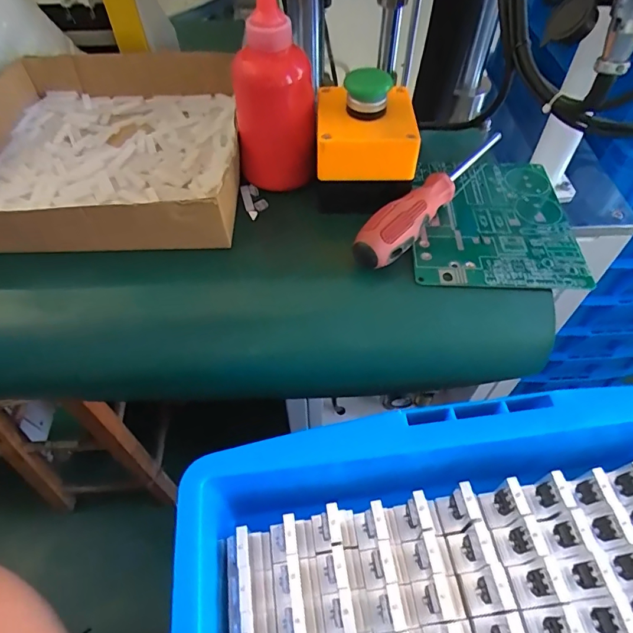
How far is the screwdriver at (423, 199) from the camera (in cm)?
34.0
